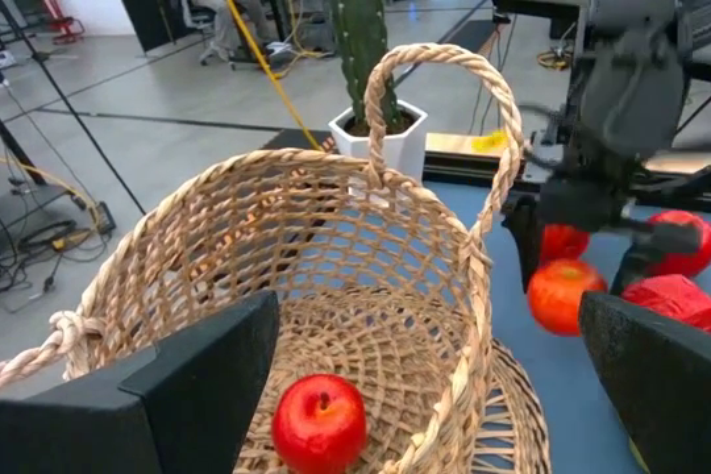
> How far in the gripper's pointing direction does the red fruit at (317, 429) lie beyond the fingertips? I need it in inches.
6.2 inches.
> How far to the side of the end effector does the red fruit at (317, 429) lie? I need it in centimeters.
6.6 centimeters left.
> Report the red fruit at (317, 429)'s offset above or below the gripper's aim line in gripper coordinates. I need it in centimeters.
18.9 centimeters down.
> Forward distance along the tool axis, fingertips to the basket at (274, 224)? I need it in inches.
12.0 inches.
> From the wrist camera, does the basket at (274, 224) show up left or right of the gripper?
Left.
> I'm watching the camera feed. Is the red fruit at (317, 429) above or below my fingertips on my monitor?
Below.
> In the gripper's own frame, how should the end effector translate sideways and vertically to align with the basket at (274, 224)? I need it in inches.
4.9 inches left and 2.9 inches down.
